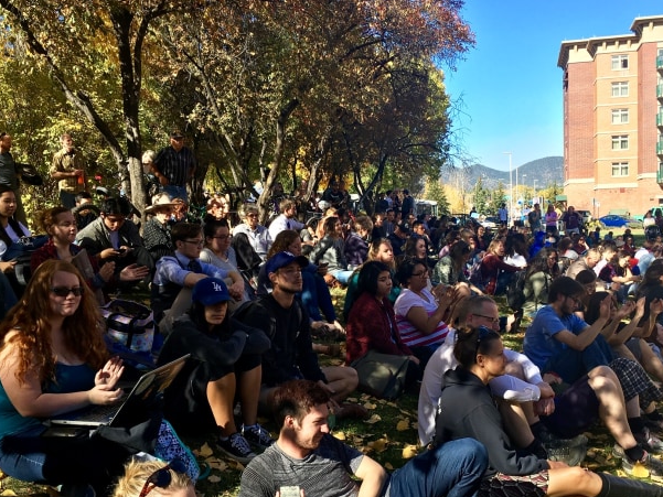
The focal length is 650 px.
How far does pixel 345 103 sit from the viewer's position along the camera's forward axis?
17.2 metres

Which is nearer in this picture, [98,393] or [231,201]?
[98,393]

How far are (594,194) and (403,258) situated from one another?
58417 mm

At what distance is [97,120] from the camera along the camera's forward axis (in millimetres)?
10633

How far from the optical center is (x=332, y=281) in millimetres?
11926

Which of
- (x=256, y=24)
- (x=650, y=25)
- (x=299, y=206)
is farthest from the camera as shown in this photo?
(x=650, y=25)

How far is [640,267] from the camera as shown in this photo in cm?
1421

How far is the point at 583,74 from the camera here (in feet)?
212

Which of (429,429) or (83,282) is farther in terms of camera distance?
(429,429)

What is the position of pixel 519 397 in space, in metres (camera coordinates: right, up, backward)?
(1.31, -1.04, -4.51)

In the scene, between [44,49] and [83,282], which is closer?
[83,282]

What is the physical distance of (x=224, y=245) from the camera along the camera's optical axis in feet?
23.6

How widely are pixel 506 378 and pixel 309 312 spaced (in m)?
3.93

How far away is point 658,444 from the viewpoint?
18.6 feet

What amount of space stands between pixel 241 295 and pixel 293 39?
11.4 metres

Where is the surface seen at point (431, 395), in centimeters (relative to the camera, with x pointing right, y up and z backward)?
(78, -115, -505)

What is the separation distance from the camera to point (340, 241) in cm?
1176

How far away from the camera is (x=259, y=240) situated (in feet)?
34.9

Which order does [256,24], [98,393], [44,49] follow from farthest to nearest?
[256,24] > [44,49] > [98,393]

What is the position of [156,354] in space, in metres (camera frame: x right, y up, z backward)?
(-1.57, -0.95, -5.90)

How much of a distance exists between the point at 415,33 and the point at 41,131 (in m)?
13.7

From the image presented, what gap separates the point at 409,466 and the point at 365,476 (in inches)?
13.2

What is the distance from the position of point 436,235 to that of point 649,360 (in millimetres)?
13904
